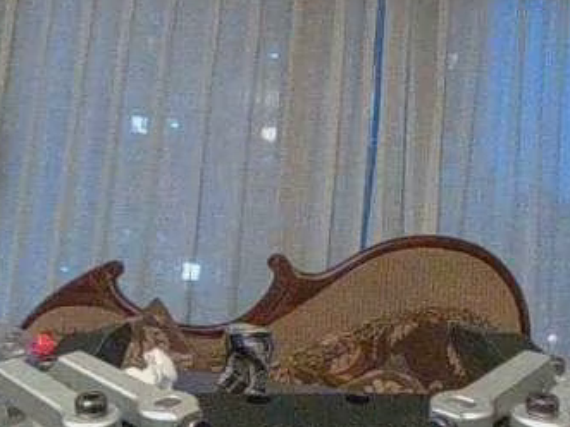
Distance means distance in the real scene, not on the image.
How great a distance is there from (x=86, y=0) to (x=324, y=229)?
1518 mm

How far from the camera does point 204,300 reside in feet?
9.685

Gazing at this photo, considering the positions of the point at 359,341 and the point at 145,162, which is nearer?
the point at 359,341

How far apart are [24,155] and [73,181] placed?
0.856 ft

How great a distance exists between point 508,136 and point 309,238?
0.956 meters

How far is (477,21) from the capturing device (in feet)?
9.673

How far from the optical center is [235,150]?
2.965m

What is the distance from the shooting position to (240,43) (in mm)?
2977

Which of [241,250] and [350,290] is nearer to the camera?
[350,290]

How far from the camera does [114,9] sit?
3.028 m

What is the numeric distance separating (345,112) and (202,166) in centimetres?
66.9

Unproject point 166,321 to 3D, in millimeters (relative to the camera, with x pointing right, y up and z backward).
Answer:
(-357, -321, -2024)

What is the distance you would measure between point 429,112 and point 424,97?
0.072 meters

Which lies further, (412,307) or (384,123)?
(384,123)

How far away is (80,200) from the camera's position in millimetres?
3004

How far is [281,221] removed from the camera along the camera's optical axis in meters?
2.935

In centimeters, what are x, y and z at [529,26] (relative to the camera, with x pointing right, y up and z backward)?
(106.3, 81.6, -293.3)

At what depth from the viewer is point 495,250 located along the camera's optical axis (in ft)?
9.337

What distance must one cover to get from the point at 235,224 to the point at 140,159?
0.521 metres

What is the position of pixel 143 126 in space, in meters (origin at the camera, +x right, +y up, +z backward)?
(-0.636, 0.393, -3.000)

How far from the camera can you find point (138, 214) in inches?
117.70
